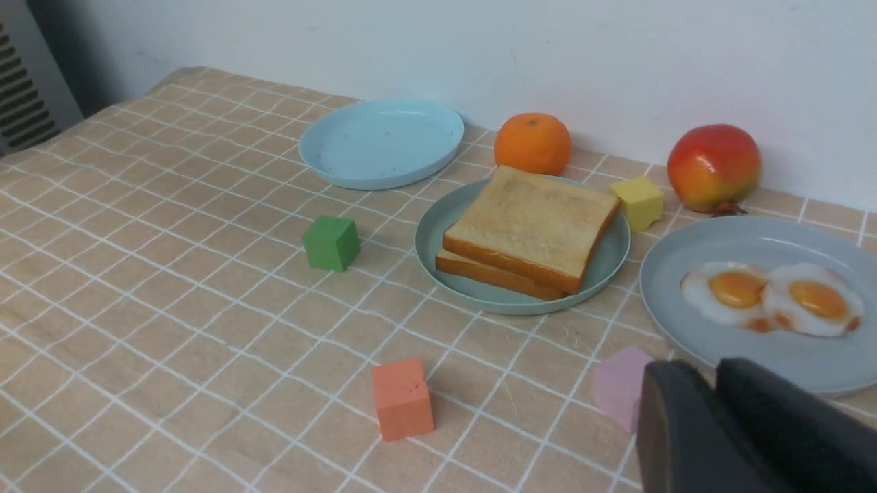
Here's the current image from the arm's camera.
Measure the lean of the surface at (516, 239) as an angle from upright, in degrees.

84°.

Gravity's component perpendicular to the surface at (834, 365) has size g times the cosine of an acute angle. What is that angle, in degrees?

3°.

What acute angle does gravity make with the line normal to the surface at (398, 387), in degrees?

1°.

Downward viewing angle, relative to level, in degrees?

38°.

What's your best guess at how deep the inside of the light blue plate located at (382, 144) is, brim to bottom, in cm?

2 centimeters.

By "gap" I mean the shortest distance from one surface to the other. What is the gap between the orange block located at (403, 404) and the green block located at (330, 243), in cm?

15 centimeters.

